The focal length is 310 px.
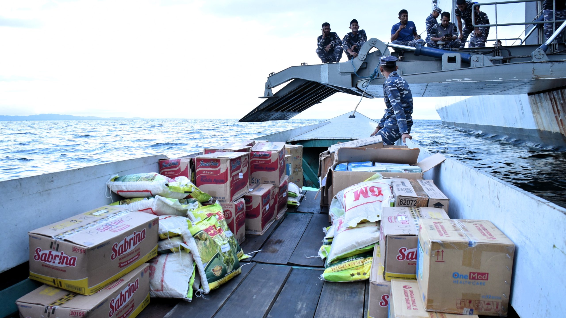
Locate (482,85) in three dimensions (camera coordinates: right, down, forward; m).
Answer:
(3.74, -1.38, 5.91)

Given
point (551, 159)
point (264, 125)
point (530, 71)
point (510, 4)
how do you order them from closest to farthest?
1. point (530, 71)
2. point (551, 159)
3. point (510, 4)
4. point (264, 125)

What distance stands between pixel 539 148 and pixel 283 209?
9.63m

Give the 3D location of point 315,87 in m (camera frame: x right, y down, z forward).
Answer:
(0.82, -1.81, 8.01)

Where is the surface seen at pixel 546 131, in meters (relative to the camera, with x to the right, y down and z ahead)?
(7.45, -0.79, 8.91)

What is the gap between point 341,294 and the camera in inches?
80.5

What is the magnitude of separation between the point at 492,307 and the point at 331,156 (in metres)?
2.56

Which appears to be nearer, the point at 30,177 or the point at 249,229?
the point at 30,177

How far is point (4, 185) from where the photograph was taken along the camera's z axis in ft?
5.58

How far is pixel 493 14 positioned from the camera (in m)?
11.8

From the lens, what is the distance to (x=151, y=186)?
7.77 feet

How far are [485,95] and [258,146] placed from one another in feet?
37.2

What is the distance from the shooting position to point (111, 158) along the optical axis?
37.3ft

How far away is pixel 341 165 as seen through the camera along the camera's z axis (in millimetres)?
3293

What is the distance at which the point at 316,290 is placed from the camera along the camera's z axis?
6.93ft

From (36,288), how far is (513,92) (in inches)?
353

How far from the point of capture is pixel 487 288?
1.40m

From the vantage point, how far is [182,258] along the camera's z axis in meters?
2.07

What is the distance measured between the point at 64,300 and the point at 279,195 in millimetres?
2327

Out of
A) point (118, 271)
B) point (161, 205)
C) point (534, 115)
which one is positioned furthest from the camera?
point (534, 115)

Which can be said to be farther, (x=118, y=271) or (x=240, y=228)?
(x=240, y=228)

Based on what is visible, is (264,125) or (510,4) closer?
(510,4)

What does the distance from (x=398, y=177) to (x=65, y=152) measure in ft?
53.6
